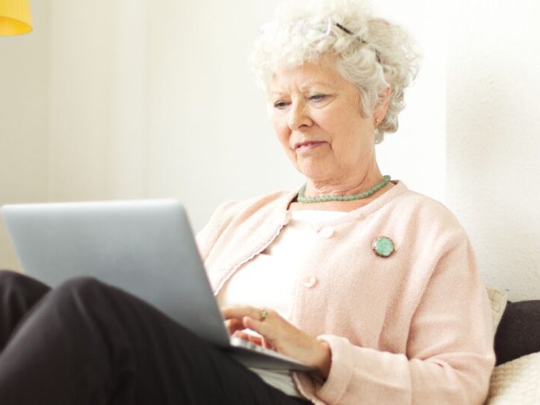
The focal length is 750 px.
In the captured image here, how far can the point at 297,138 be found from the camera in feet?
5.12

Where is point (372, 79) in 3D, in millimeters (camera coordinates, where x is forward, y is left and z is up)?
(1533, -211, 253)

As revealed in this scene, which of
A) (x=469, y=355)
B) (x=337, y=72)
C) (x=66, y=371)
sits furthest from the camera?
(x=337, y=72)

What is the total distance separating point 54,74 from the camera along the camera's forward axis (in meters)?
2.88

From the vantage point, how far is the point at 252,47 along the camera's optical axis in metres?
2.26

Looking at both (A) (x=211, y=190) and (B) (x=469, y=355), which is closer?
(B) (x=469, y=355)

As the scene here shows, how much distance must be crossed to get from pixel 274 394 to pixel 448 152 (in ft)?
2.71

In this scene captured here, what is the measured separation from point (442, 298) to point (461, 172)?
0.44 m

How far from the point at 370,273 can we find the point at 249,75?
110 cm

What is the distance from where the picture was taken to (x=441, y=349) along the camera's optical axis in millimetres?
1246

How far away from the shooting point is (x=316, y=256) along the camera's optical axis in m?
1.39

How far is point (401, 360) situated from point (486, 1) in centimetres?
85

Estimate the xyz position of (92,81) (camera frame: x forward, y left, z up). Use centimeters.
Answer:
(274, 64, 43)

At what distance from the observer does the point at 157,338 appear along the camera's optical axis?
918 mm

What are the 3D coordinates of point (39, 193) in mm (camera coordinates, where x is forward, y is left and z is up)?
(2883, 869, 33)

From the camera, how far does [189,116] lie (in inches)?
96.8

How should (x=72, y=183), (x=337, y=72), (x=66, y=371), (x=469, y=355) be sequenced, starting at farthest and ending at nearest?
(x=72, y=183) → (x=337, y=72) → (x=469, y=355) → (x=66, y=371)

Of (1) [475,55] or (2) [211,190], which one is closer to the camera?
(1) [475,55]

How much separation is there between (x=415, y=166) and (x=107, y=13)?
139 cm

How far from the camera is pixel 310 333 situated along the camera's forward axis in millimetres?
1335

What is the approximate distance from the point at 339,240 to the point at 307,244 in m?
0.09

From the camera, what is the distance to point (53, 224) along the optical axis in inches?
42.6

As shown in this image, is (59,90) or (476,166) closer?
(476,166)
